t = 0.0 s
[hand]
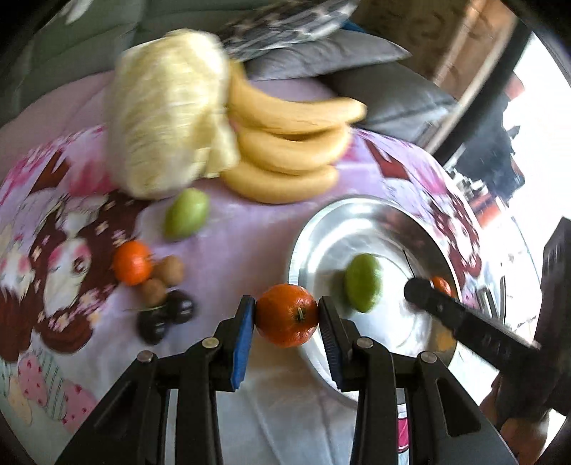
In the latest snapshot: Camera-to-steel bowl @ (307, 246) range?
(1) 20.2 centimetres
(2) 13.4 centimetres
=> 1
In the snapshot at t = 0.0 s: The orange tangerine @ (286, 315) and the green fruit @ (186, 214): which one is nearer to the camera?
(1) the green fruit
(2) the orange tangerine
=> 2
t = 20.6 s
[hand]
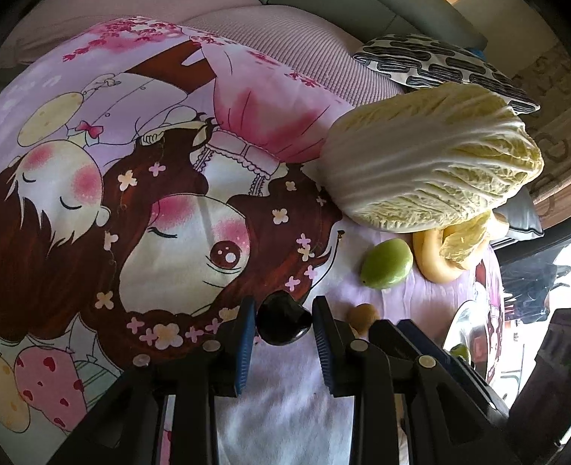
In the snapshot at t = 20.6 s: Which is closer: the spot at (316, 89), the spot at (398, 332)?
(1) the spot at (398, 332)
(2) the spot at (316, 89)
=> 1
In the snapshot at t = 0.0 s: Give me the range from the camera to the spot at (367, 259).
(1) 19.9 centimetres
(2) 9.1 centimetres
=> 1
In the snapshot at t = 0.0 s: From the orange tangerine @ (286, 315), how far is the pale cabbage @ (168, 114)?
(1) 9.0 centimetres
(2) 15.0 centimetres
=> 2
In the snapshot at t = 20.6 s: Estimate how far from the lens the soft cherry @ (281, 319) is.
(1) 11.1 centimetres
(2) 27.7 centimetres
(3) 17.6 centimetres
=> 1
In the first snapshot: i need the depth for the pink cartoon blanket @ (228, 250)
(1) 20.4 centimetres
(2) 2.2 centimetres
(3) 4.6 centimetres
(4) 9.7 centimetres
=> 1
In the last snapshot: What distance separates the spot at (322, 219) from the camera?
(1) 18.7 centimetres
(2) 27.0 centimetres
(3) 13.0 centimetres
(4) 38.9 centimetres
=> 1
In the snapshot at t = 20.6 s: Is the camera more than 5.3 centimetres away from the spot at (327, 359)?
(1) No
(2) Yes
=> 2
